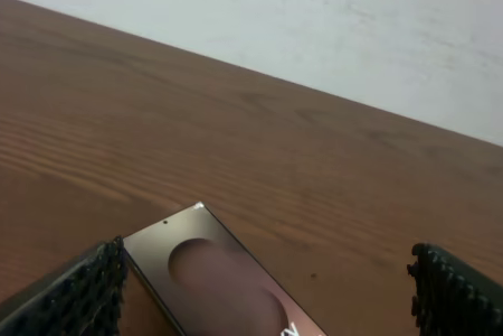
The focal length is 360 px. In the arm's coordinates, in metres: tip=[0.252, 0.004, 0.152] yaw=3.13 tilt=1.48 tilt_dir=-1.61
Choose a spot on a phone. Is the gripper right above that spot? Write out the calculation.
Phone: at (220, 297)
Going straight down, the gripper lands: below the image
Offset right in the image ≈ 0.005 m
Offset up in the image ≈ 0.091 m
Image right, in the arm's axes = (cos(yaw), sin(yaw)) = (cos(3.13), sin(3.13)) = (-1.000, 0.012)
Image up, in the arm's axes = (-sin(yaw), cos(yaw)) = (-0.012, -1.000)
Move = offset right × image right + offset up × image up = 0.005 × (-1.000, 0.012) + 0.091 × (-0.012, -1.000) = (-0.006, -0.091) m
Target = tip + move = (0.252, 0.004) + (-0.006, -0.091) = (0.246, -0.087) m
Distance to move = √((-0.006)² + (-0.091)²) = 0.091 m
Lined up (within 0.02 m)? 0.091 ≥ 0.02, so no
